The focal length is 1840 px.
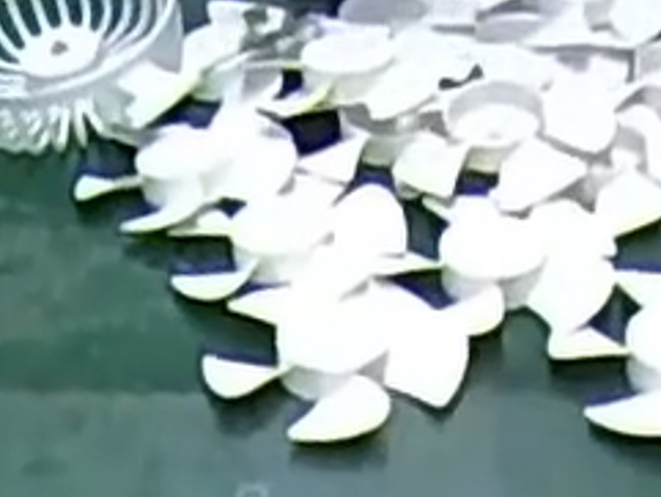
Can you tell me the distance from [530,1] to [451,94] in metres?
0.067

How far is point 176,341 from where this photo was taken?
1.756ft

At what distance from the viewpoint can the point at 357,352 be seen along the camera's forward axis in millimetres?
522

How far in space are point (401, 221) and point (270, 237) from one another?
4.0 centimetres

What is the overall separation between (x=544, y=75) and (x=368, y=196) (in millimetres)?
80

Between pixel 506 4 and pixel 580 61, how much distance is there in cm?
4.4

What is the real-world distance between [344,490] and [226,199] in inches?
5.04

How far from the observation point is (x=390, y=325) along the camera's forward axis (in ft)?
1.740

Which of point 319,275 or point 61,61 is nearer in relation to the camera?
point 319,275

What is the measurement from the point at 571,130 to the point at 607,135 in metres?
0.013

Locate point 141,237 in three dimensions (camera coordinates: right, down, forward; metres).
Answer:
(-0.059, -0.003, 0.571)

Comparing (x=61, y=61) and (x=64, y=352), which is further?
(x=61, y=61)

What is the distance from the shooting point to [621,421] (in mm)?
499

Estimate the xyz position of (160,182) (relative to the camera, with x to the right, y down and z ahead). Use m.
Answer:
(-0.054, -0.021, 0.587)

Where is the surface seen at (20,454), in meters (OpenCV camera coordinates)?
(-0.086, 0.057, 0.509)

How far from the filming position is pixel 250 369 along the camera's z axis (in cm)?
51.9

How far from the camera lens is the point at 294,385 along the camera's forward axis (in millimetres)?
515

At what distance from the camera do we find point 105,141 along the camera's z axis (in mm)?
611

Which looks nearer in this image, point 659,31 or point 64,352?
point 64,352

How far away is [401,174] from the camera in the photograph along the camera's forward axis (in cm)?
59.0

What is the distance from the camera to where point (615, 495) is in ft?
1.578
